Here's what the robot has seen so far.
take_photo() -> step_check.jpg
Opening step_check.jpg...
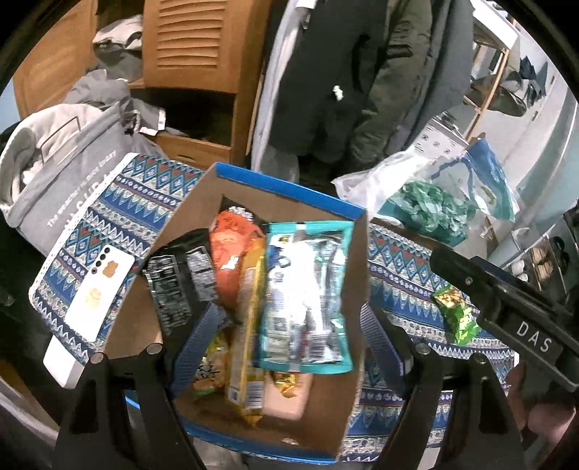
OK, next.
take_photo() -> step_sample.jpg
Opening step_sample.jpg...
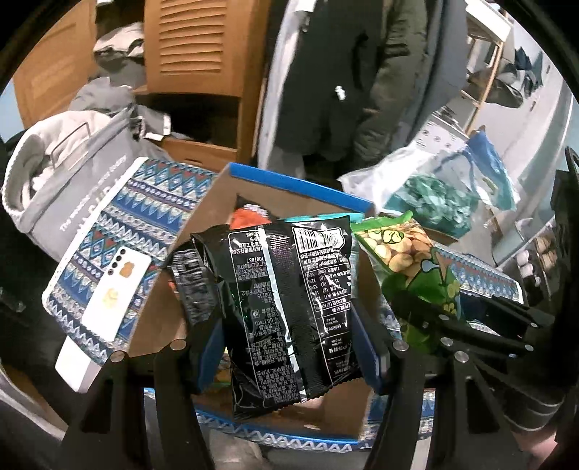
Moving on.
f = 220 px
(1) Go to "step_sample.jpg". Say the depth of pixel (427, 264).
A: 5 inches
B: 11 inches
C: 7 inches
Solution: A
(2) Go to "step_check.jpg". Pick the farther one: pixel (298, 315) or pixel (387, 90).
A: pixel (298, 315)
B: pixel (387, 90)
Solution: B
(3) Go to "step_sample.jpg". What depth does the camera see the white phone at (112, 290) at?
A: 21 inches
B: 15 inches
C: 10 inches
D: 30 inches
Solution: C
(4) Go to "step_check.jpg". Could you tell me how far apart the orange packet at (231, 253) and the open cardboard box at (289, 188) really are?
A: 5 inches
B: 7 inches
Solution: A
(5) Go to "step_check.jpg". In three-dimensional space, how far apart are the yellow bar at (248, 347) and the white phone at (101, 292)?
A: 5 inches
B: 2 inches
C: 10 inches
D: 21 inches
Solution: C
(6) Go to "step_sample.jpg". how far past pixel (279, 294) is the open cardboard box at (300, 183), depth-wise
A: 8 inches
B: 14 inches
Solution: A
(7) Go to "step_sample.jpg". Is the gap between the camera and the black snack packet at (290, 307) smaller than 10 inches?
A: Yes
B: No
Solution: A
